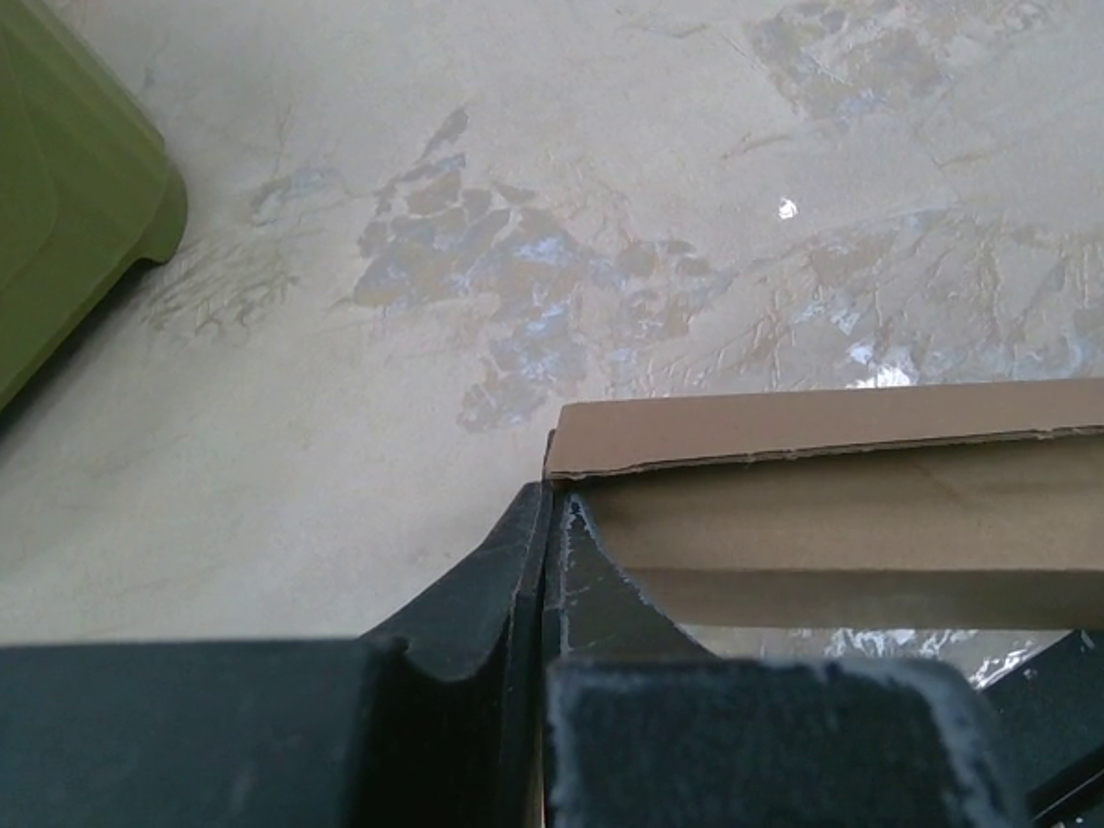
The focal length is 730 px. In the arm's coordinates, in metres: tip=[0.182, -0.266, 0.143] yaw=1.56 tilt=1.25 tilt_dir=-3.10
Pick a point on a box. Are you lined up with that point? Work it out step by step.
Box: at (1001, 504)
Where the gripper would land, going straight down: (621, 594)
Offset right in the image ≈ 0.087 m
Offset up in the image ≈ -0.003 m
Image right, in the arm's axes = (cos(yaw), sin(yaw)) = (cos(1.56), sin(1.56)) = (0.011, 1.000)
Image up, in the arm's axes = (-sin(yaw), cos(yaw)) = (-1.000, 0.011)
Move = offset right * image right + offset up * image up = 0.087 * (0.011, 1.000) + (-0.003) * (-1.000, 0.011) = (0.004, 0.087) m
New position = tip + move = (0.182, -0.266) + (0.004, 0.087) = (0.186, -0.179) m
Length of the move = sqrt(0.004^2 + 0.087^2) = 0.087 m
Lined up (within 0.02 m)? 0.087 >= 0.02, so no
